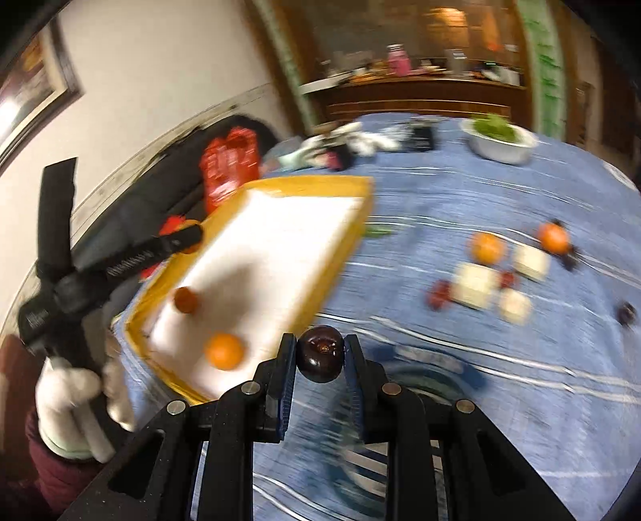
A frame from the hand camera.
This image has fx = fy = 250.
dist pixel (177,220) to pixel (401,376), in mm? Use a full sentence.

Measured in 3D, the distance from pixel (177,220) to pixel (401,376) is 905 mm.

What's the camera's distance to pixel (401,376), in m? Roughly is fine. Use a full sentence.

The z-distance from the camera to pixel (401,376) is 0.16 m.

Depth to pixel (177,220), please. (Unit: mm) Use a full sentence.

Pixel (177,220) sits 803 mm from the camera.

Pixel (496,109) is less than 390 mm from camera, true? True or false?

False

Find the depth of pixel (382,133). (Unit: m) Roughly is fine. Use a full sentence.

The range from the camera to pixel (382,133) is 0.52 m.

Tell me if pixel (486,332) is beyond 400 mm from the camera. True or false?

False

